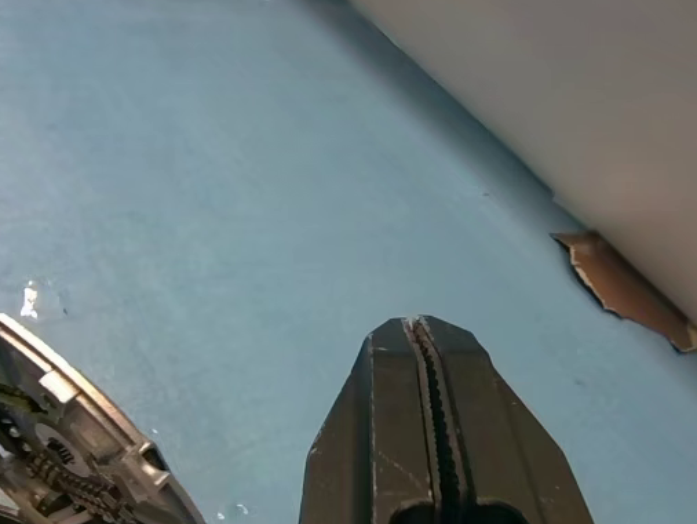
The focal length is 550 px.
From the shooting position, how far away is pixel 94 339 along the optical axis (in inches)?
9.36

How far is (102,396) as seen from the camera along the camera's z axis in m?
0.097

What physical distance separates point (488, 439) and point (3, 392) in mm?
102

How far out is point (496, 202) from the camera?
441mm

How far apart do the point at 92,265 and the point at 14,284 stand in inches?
1.37

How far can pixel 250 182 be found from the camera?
13.62 inches

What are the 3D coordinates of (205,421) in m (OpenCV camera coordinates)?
(-0.061, 0.068, 0.231)

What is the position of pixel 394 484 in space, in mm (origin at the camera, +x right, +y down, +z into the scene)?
(5, 25, 61)

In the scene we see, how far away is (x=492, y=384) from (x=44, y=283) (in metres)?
0.232

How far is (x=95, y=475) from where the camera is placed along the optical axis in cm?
11.0

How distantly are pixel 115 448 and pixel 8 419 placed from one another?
41 millimetres

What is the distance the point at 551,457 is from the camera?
0.066 metres

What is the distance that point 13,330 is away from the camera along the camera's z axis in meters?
0.101

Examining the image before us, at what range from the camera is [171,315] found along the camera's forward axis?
0.260 meters

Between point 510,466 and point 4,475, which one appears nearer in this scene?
point 510,466

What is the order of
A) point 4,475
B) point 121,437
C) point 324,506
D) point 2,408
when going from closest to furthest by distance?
point 324,506, point 121,437, point 2,408, point 4,475

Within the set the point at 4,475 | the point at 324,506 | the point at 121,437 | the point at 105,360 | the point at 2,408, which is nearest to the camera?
the point at 324,506

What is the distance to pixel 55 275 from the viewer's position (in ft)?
0.820

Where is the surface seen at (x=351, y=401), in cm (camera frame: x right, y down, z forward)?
(0.1, 1.9, 7.4)

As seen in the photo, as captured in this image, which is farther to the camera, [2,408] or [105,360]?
[105,360]

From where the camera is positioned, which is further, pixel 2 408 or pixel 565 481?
pixel 2 408

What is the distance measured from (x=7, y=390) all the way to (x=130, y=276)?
159mm
